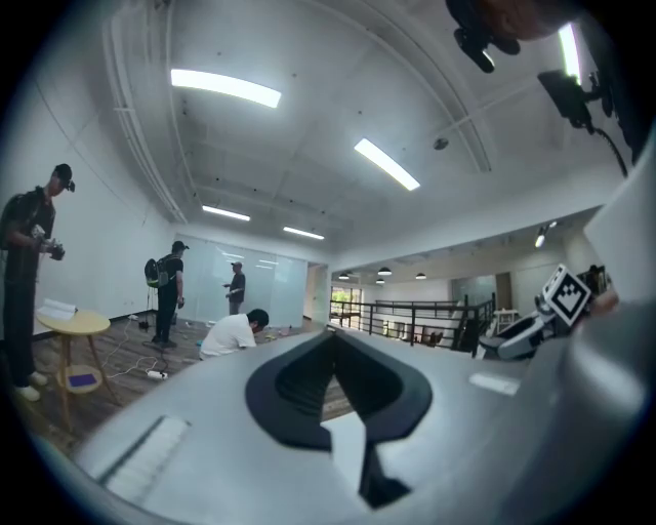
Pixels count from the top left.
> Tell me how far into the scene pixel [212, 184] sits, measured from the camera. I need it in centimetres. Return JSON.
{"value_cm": 311.3}
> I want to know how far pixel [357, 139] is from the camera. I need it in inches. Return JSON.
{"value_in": 85.2}
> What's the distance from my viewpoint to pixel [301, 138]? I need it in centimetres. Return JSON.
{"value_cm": 220.2}
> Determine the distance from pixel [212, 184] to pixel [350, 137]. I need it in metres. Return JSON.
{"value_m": 3.399}
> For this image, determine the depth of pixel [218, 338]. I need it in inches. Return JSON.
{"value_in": 46.5}
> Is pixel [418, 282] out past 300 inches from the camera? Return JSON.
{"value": false}
